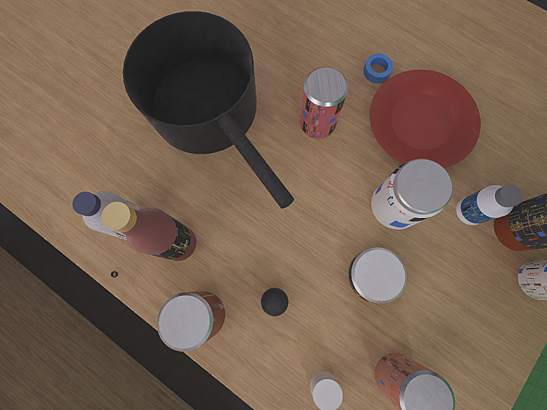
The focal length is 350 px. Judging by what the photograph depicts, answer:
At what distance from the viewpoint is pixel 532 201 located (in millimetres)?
508

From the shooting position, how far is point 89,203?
44.5cm

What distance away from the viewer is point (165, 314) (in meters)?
0.46

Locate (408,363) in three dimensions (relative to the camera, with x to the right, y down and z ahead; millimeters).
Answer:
(180, 211, 468)

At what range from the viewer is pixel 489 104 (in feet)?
2.08

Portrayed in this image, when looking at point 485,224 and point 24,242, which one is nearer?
point 485,224

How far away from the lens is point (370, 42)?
669 mm

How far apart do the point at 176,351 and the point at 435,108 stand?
3.469 ft

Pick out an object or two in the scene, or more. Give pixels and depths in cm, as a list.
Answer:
- jar (411, 194): 47.1 cm
- can (190, 320): 45.4 cm
- ball (274, 302): 52.2 cm
- plate (424, 118): 62.7 cm

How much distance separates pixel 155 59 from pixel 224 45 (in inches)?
4.82

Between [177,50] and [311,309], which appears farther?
[177,50]

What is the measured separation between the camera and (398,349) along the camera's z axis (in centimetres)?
54.4

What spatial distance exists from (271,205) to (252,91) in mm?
188

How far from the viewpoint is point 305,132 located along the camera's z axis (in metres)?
0.62

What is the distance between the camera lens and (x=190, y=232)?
55.9 centimetres

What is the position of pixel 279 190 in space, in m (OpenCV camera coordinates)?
(0.008, -0.019, 0.458)

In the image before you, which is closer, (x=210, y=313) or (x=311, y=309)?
(x=210, y=313)

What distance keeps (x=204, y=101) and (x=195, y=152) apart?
4.01 inches
